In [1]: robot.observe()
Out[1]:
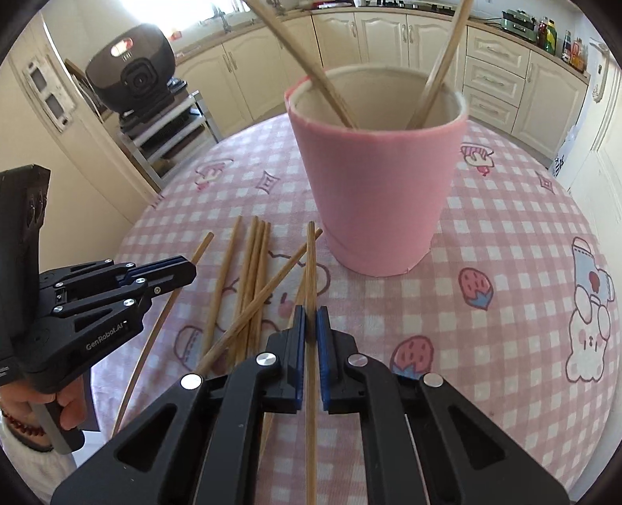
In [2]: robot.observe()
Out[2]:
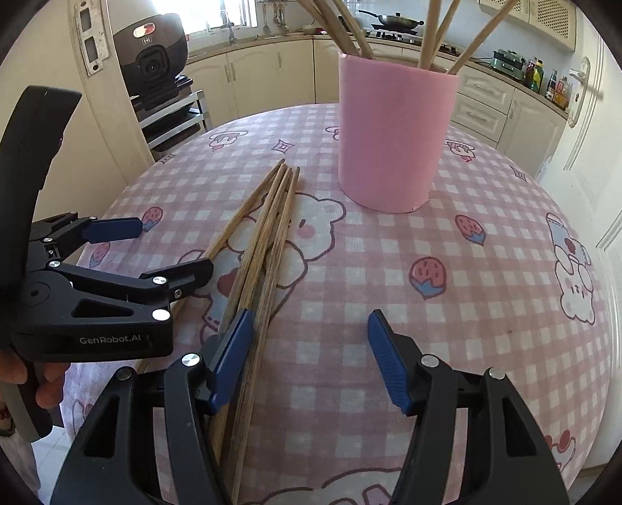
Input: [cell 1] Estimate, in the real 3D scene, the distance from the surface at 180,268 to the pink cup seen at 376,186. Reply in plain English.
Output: Roughly 14.3 cm.
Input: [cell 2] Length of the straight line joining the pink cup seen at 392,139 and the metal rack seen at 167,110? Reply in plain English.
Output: I get 80.3 cm.
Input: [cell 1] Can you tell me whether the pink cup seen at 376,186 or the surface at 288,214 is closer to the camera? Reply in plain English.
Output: It looks like the pink cup seen at 376,186 is nearer.
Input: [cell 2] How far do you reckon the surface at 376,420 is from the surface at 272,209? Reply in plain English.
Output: Around 15.0 cm, point to point.
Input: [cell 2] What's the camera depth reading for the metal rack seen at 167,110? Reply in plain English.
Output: Looks like 59.3 cm.
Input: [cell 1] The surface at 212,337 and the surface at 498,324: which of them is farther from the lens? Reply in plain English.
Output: The more distant is the surface at 212,337.
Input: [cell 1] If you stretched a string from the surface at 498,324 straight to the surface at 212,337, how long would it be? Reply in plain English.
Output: Straight line: 19.8 cm.
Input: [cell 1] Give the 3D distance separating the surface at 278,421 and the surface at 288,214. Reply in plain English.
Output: Just about 15.4 cm.
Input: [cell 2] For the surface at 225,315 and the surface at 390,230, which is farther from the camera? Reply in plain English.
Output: The surface at 390,230 lies farther out.
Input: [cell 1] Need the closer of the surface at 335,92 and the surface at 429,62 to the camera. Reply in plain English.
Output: Pretty sure it's the surface at 335,92.
